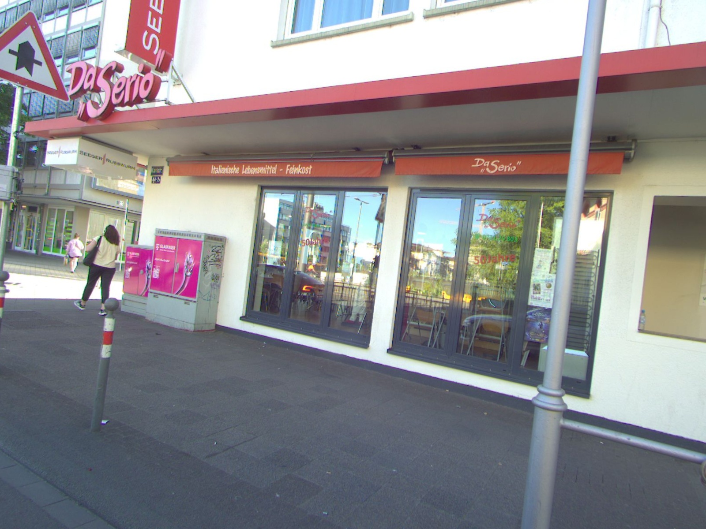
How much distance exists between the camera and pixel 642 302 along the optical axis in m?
4.81

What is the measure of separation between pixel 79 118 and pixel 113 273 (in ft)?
9.14

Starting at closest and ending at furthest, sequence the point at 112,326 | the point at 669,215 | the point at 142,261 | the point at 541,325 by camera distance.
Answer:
1. the point at 541,325
2. the point at 669,215
3. the point at 112,326
4. the point at 142,261

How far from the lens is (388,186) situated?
6.62 m

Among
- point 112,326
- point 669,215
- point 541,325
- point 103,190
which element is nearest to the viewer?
point 541,325

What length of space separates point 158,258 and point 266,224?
7.23ft

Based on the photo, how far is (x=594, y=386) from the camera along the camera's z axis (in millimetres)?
4957

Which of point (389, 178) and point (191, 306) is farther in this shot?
point (191, 306)

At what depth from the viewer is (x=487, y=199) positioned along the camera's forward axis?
5.85 m

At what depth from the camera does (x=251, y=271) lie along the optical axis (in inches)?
315

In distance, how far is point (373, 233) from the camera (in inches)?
683

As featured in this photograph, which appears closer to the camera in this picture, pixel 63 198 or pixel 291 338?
pixel 291 338

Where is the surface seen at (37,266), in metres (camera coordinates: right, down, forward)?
(-14.01, 0.12, 19.86)

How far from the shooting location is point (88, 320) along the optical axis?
7.87 m

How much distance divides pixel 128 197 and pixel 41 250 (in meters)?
5.86

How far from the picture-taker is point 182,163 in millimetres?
8519

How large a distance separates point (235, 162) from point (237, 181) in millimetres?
566

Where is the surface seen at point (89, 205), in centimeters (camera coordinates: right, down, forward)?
(-1394, -300, 2366)

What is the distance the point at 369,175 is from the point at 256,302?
3.35m

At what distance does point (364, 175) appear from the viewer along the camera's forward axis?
21.0 feet

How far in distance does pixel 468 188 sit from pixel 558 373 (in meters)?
2.60

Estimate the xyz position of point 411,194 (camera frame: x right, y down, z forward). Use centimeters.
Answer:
(87, -100, 645)

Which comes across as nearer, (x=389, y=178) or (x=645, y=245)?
(x=645, y=245)
